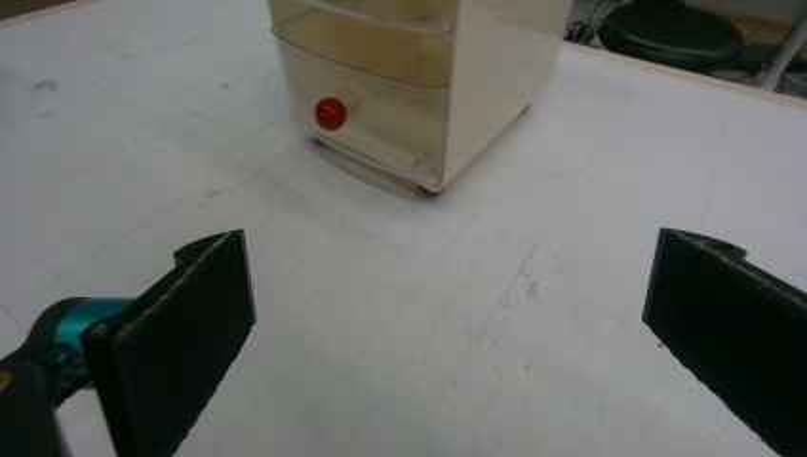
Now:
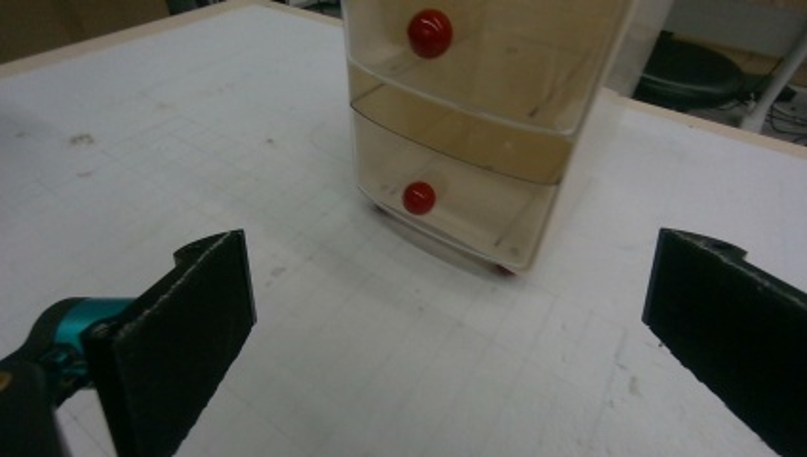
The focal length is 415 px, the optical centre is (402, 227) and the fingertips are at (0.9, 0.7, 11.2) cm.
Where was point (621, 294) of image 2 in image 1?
[539, 213]
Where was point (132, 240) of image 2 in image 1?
[79, 169]
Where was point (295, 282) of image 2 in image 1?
[226, 203]
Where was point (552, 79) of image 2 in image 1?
out of view
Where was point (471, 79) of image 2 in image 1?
out of view
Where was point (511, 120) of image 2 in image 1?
[403, 24]
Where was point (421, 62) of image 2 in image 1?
out of view
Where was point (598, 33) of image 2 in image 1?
out of view
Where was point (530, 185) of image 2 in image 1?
[427, 91]
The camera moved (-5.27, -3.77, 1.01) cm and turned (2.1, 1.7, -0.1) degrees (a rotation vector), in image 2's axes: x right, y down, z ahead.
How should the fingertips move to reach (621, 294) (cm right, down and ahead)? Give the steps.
In image 1: (539, 213)
Lens distortion: small
Without the rotation = (539, 213) rotated by (-2.1, -1.7, 0.1) degrees = (525, 229)
Disparity in x = 525 - 621 = -96 px
Pixels from centre = 525 - 402 = 123 px
Depth = (focal length * move right - pixels from centre * move ahead) / disparity = (415 * (-5.27) - 123 * 1.01) / (-96) = (-2187.05 - 124.23) / (-96) = -2311.28 / (-96) = 24.1 cm
Right of the camera = (x - centre x) * depth / focal length = (621 - 402) * 24.1 / 415 = 12.7 cm
Down from the camera = (y - centre y) * depth / focal length = (294 - 227) * 24.1 / 415 = 3.9 cm
Offset = (right, down, depth) - fingertips = (12.7, 3.9, 24.1) - (0.9, 0.7, 11.2) = (11.8, 3.2, 12.9) cm
Between the fingers? no
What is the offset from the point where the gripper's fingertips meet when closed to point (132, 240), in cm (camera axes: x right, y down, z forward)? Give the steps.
In image 1: (79, 169)
Lens distortion: small
Without the rotation = (79, 169) rotated by (-2.1, -1.7, 0.1) degrees = (60, 183)
Disparity in x = 60 - 132 = -72 px
Pixels from centre = 60 - 402 = -342 px
Depth = (focal length * move right - pixels from centre * move ahead) / disparity = (415 * (-5.27) - (-342) * 1.01) / (-72) = (-2187.05 - (-345.42)) / (-72) = -1841.63 / (-72) = 25.6 cm
Right of the camera = (x - centre x) * depth / focal length = (132 - 402) * 25.6 / 415 = -16.7 cm
Down from the camera = (y - centre y) * depth / focal length = (240 - 227) * 25.6 / 415 = 0.8 cm
Offset = (right, down, depth) - fingertips = (-16.7, 0.8, 25.6) - (0.9, 0.7, 11.2) = (-17.6, 0.1, 14.4) cm
Between the fingers? no
